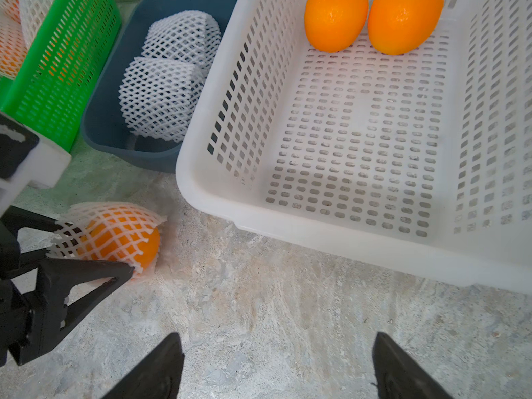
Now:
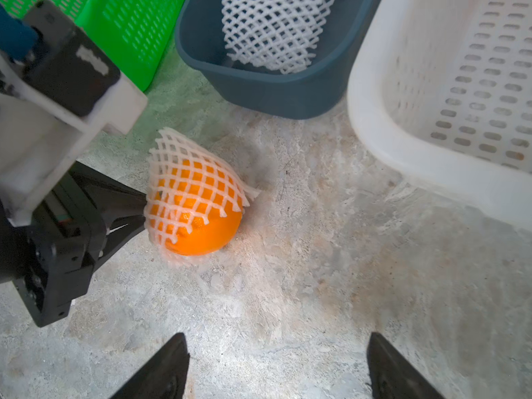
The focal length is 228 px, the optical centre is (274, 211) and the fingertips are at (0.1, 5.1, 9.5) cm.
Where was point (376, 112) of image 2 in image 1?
[188, 178]
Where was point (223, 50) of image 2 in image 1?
[126, 129]
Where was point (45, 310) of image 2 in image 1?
out of view
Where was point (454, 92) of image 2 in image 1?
[282, 149]
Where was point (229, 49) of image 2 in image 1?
[131, 128]
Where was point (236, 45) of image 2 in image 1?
[135, 126]
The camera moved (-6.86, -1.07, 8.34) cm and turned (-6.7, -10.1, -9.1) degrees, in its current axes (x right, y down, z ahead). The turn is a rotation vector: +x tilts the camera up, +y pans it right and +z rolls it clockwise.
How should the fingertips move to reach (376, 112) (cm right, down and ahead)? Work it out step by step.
Match in image 1: (188, 178)
Lens distortion: small
Corrected for the turn = (188, 178) rotated by (6.7, 10.1, 9.1) degrees = (238, 143)
Shift in x = 238 - 376 = -138 px
Pixels from centre = 238 - 274 = -36 px
Depth = (focal length * move right - pixels from centre * move ahead) / shift = (228 * (-6.86) - (-36) * 8.34) / (-138) = (-1564.08 - (-300.24)) / (-138) = -1263.84 / (-138) = 9.2 cm
Right of the camera ~ 4.1 cm
Down from the camera ~ -3.7 cm
From the fingertips = (right, down, depth) - fingertips = (4.1, -3.7, 9.2) - (0.1, 5.1, 9.5) = (4.0, -8.8, -0.3) cm
Would closing now pinch that exact spot? no
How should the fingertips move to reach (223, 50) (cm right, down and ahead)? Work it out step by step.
Match in image 1: (126, 129)
Lens distortion: small, but non-square pixels can throw off triangulation
Depth ~ 24.8 cm
Right of the camera ~ -5.5 cm
Down from the camera ~ -16.3 cm
From the fingertips = (right, down, depth) - fingertips = (-5.5, -16.3, 24.8) - (0.1, 5.1, 9.5) = (-5.6, -21.4, 15.3) cm
Would closing now pinch that exact spot? no
